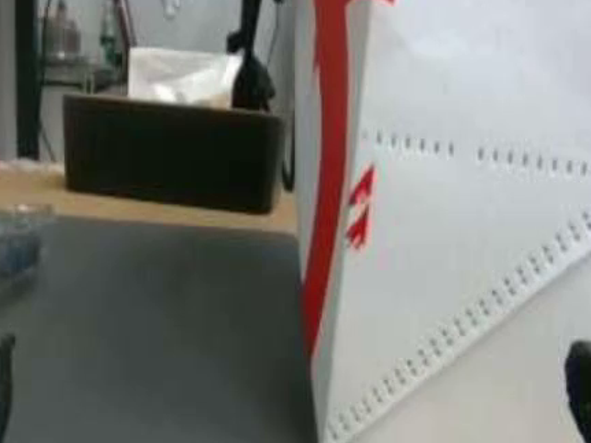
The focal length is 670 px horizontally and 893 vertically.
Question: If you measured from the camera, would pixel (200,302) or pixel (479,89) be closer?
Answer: It looks like pixel (479,89) is nearer.

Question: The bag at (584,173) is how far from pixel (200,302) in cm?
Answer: 25.3 centimetres

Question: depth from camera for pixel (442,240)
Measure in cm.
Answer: About 22.9 centimetres from the camera.

